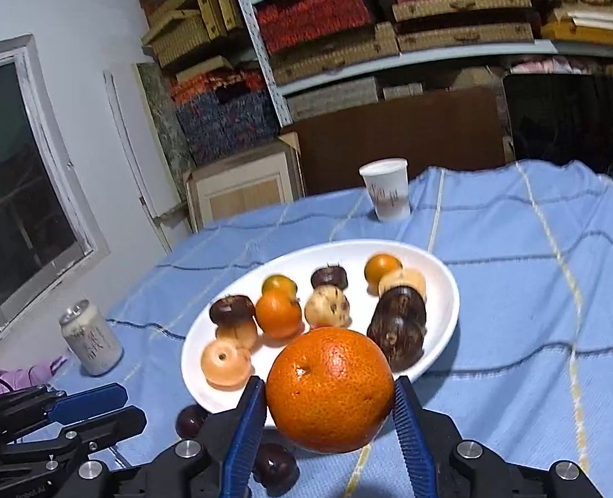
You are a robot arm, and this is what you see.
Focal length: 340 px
Q: How far away does pixel (418, 365) sit from the point where this was shot?
A: That's 19.9 centimeters.
Q: How far away does pixel (298, 370) sit from the point where this was shot?
A: That's 10.6 centimeters.
Q: How far away does pixel (575, 181) sit from the point where this was shot?
A: That's 43.9 centimeters.
Q: How far away does pixel (514, 489) sit from the point where this was shot?
A: That's 5.4 centimeters.
Q: How far away does pixel (388, 492) sit from the point where this was shot?
A: That's 16.0 centimeters.
Q: How far away does pixel (339, 142) sit from the point where this was shot?
A: That's 136.5 centimeters.
Q: Depth reading at pixel (393, 215)?
A: 51.0 centimeters.
